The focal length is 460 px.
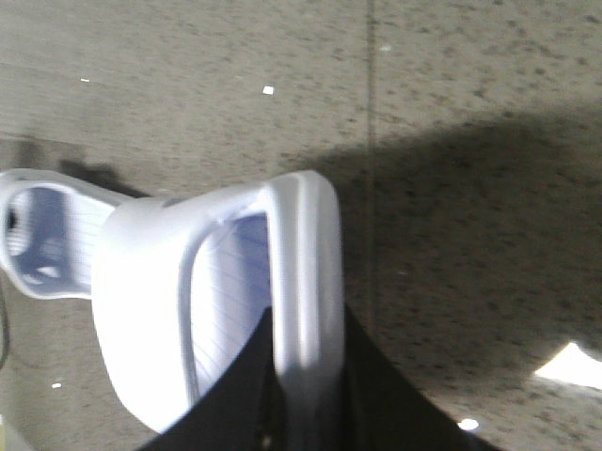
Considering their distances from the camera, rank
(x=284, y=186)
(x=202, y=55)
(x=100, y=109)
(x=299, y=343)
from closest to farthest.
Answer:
(x=299, y=343) < (x=284, y=186) < (x=202, y=55) < (x=100, y=109)

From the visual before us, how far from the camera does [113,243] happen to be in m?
0.176

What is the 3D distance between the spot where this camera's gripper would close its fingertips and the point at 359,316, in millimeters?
108

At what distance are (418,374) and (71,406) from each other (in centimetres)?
38.0

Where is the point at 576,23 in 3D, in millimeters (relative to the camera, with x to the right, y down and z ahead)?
(96, -66, 161)

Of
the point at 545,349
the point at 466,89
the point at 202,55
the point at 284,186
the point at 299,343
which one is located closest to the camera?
the point at 299,343

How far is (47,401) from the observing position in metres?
0.489

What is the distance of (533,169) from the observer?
16.9 cm

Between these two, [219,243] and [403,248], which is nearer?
[219,243]

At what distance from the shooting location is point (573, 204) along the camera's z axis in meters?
0.161

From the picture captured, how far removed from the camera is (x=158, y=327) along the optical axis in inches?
5.58

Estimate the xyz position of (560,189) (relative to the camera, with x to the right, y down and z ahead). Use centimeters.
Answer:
(9.2, -0.9, 16.4)

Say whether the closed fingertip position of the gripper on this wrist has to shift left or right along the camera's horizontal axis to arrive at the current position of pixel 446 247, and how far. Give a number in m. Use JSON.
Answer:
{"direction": "right", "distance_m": 0.058}

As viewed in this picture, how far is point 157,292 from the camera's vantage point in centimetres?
13.8

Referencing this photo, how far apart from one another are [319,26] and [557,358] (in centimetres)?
18.3

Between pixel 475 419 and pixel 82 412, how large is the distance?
37.8cm

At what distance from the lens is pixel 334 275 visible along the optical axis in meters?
0.103

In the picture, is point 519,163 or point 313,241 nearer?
point 313,241

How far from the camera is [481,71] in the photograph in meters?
0.183

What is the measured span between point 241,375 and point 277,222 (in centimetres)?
3.8

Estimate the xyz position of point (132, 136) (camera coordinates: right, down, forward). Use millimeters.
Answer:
(-131, -62, 367)

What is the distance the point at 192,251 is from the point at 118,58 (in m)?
0.312

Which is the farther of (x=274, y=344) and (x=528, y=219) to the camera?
(x=528, y=219)

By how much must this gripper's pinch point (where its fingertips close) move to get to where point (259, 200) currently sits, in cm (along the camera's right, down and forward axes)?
(-1.3, -3.6, 0.3)

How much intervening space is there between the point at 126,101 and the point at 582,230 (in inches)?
13.05

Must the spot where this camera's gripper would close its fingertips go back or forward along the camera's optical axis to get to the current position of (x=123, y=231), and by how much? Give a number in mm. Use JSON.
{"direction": "forward", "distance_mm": 57}

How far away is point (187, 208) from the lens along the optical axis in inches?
5.80
